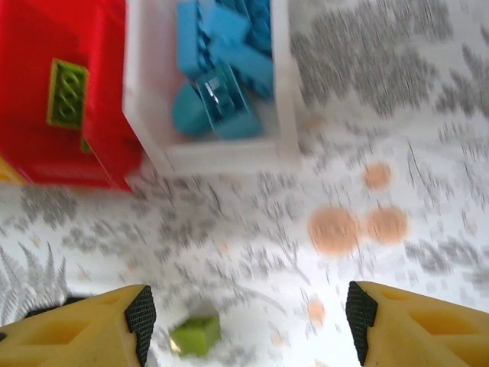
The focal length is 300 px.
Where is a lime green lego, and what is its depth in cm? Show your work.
Position in the image: (194, 338)
Opposite edges: (170, 338), (220, 335)
Size in pixels = sqrt((220 - 170)**2 + (338 - 335)**2) = 50 px
Actual size ~ 4.1 cm
Depth = focal length * actual size / size in pixels = 300 * 4.1 / 50 = 24.6 cm
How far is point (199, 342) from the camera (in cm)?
23.3
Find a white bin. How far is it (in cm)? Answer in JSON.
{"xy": [153, 79], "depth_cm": 23.7}
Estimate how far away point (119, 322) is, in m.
0.07
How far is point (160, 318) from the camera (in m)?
0.28
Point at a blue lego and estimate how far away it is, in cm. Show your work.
Position in the image: (233, 120)
Opposite edges: (208, 116), (246, 96)
Size in pixels = sqrt((246 - 208)**2 + (116 - 96)**2) = 43 px
Actual size ~ 3.3 cm
Depth = focal length * actual size / size in pixels = 300 * 3.3 / 43 = 23.0 cm
